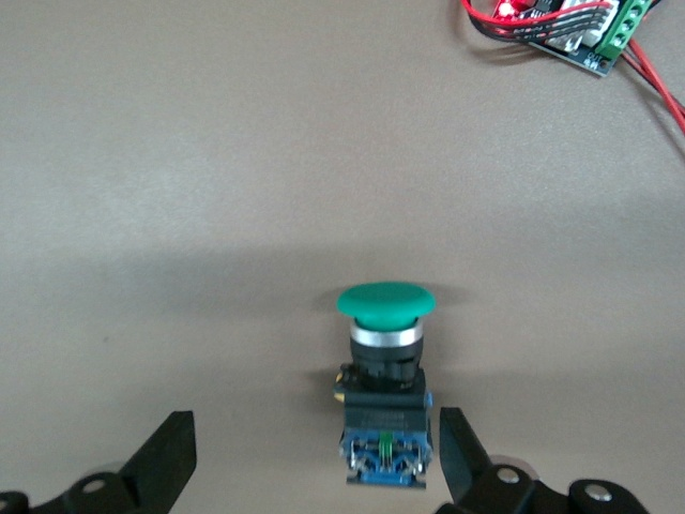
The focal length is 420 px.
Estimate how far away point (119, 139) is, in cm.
18.9
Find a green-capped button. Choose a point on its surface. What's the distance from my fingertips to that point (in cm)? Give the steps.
Where the fingertips would meet: at (319, 418), depth ≈ 16.4 cm
Green-capped button: at (381, 305), depth ≈ 16.2 cm
Forward = object depth − fingertip depth = 16.2 − 16.4 = -0.2 cm
Right of the fingertips ≈ 2.4 cm
Down from the fingertips ≈ -4.5 cm
Straight-line distance = √(forward² + right² + down²) = √((-0.2)² + 2.4² + (-4.5)²) = 5.1 cm
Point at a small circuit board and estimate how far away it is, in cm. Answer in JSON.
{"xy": [595, 47], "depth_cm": 15.3}
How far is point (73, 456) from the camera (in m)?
0.215
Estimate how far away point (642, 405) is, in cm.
17.1
